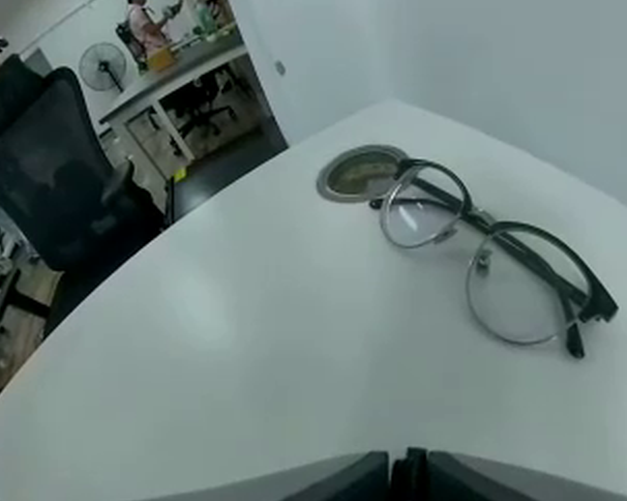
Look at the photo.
(1) Estimate the camera's range to the surface at column 433, row 104. I need it in centimeters.
Solution: approximately 49.6 cm
(2) Estimate the camera's range to the surface at column 267, row 355. I need it in centimeters.
Solution: approximately 15.9 cm
(3) Estimate the camera's range to the surface at column 508, row 253. I need it in centimeters.
Solution: approximately 13.9 cm
(4) Estimate the camera's range to the surface at column 549, row 259. I need it in centimeters.
Solution: approximately 12.4 cm
(5) Estimate the camera's range to the surface at column 294, row 410. I need it in centimeters.
Solution: approximately 13.3 cm
(6) Estimate the camera's range to the surface at column 301, row 292. I need it in centimeters.
Solution: approximately 17.7 cm
(7) How far away does the surface at column 178, row 38 sit from the point where this was shot, in centimeters?
Solution: approximately 195.6 cm
